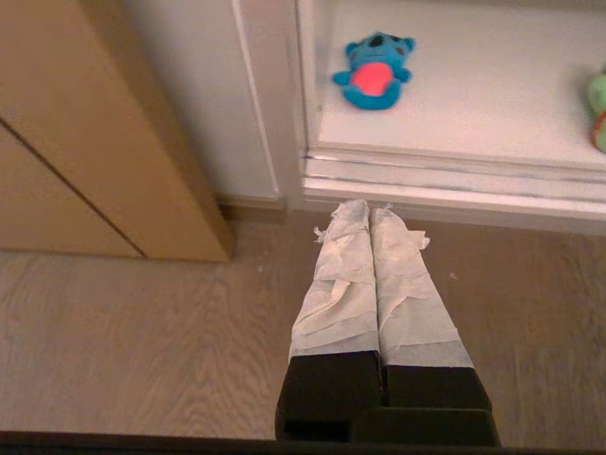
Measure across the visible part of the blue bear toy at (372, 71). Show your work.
Physical size ~ 15.2 cm
Edge pixels: (366, 108), (379, 32)
Size in the image = sqrt((379 - 366)**2 + (108 - 32)**2) = 77 px
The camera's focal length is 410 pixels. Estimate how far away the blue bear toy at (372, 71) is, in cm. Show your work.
Distance from the camera = focal length * physical size / size in the image = 410 * 15.2 / 77 = 80.9 cm
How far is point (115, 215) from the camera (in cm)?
58.5
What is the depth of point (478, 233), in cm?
77.3
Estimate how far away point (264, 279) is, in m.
0.734
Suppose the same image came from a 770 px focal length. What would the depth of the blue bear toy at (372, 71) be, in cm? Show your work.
Distance from the camera = focal length * physical size / size in the image = 770 * 15.2 / 77 = 152.0 cm
